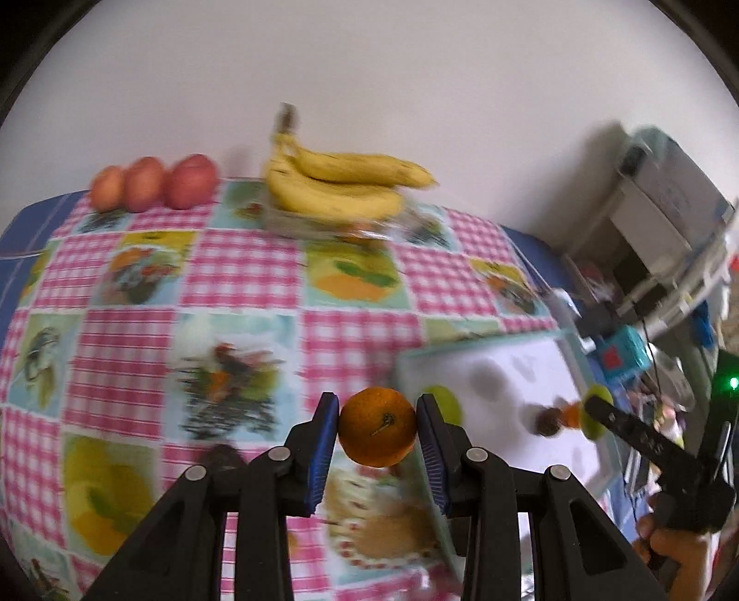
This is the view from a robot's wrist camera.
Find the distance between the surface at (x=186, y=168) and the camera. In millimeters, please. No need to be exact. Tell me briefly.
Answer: Close to 261 millimeters.
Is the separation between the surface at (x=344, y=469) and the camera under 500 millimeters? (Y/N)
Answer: Y
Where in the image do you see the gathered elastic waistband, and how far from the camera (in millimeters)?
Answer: This image doesn't seem to have a gathered elastic waistband in it.
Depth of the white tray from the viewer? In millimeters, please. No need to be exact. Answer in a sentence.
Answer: Its depth is about 309 millimeters.
